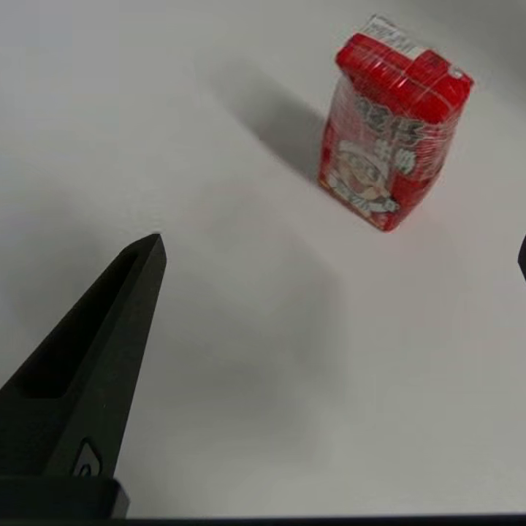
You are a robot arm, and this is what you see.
Input: Could you tell me the width of the milk at (391, 123) (millimeters)?
Output: 53
